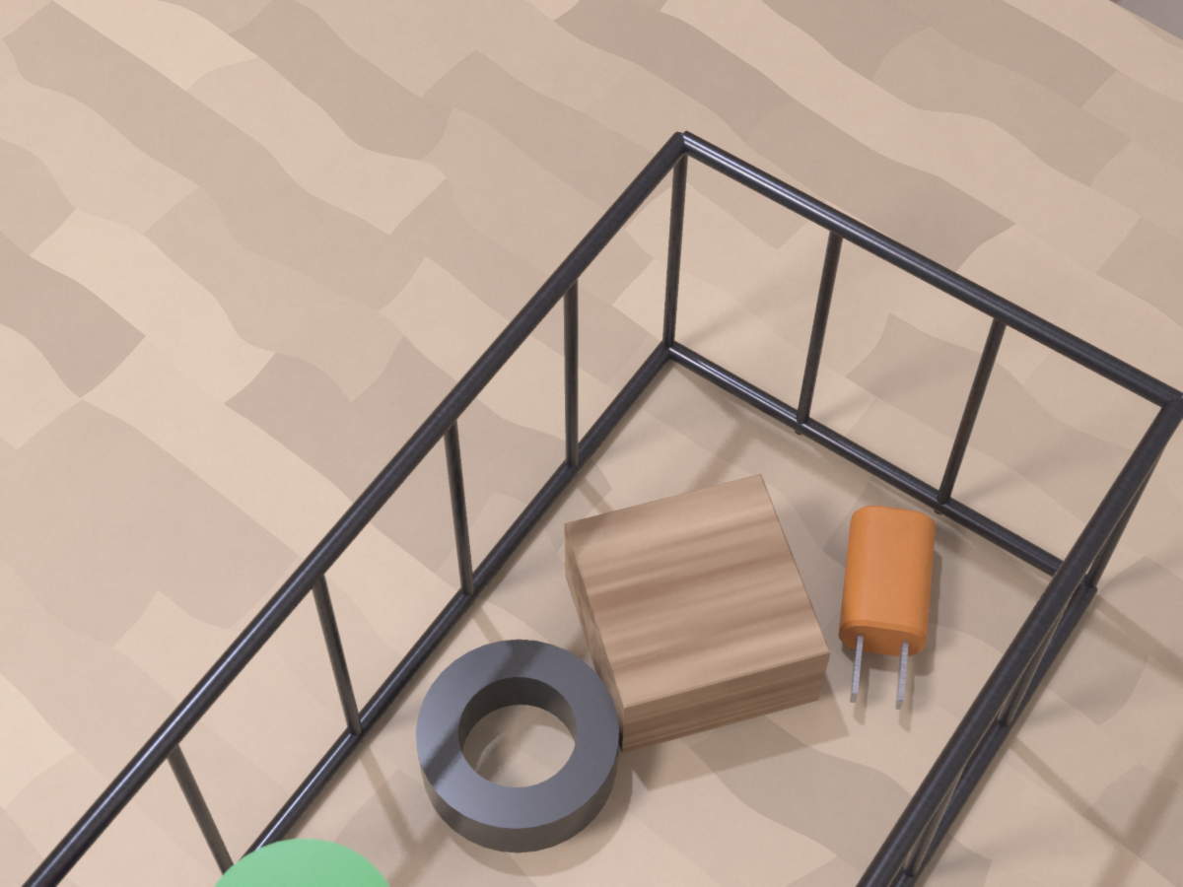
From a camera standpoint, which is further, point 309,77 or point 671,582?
point 309,77

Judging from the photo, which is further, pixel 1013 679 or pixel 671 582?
pixel 671 582

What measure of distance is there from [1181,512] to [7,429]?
356 mm

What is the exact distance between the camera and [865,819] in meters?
0.535

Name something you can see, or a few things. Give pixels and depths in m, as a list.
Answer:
- block (694, 612): 0.530 m
- charger (887, 586): 0.551 m

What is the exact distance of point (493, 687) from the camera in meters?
0.537

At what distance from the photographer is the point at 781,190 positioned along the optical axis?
1.683ft

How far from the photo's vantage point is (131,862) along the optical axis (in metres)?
0.527

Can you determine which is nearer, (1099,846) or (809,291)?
(1099,846)

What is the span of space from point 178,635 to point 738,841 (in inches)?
6.69

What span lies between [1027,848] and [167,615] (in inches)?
9.87

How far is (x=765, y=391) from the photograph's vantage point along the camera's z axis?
60.0 centimetres

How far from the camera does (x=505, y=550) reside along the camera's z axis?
570 millimetres

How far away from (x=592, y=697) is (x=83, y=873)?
0.145 m

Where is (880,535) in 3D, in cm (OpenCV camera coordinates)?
(8.3, 2.6, 55.9)

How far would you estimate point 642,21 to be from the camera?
686mm

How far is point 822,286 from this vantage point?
20.97 inches

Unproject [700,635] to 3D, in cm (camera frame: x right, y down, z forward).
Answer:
(2.9, 5.2, 52.7)
